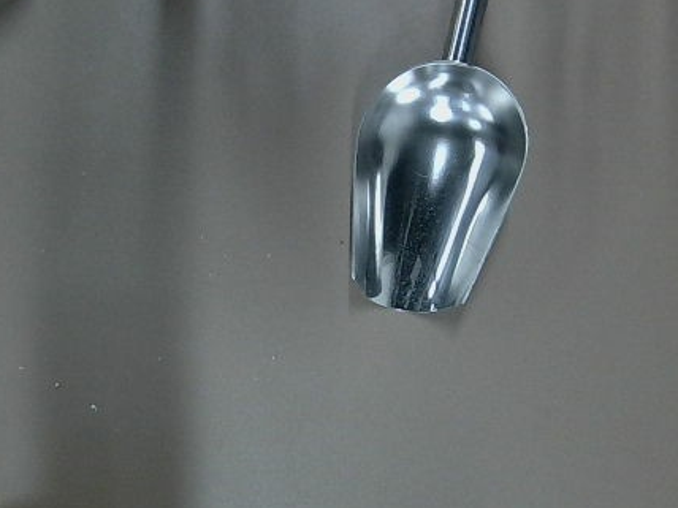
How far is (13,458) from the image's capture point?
0.434 metres

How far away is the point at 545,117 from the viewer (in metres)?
0.470

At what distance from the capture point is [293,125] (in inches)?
18.00

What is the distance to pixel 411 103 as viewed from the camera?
1.400ft

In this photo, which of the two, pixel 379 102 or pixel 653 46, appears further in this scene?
pixel 653 46

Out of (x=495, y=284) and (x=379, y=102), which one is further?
(x=495, y=284)

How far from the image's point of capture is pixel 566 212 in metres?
0.468

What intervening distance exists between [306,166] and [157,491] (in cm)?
22.0

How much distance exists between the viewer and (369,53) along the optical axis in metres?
0.463

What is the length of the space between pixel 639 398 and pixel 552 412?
0.180ft

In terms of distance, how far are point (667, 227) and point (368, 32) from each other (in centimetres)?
22.3

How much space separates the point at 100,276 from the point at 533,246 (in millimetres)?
269

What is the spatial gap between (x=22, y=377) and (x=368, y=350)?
21.3cm

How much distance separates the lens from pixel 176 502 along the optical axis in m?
0.441

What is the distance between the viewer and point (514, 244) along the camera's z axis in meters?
0.465

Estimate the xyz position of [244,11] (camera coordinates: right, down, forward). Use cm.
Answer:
(-5.9, -15.2, 45.8)

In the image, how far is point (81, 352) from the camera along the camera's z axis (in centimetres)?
44.0

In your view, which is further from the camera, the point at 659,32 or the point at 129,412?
the point at 659,32

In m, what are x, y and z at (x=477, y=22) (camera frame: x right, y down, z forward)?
(0.078, -0.131, 0.424)

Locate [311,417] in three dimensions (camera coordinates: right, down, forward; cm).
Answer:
(-1.7, 10.1, 45.0)

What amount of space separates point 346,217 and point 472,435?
0.156 metres
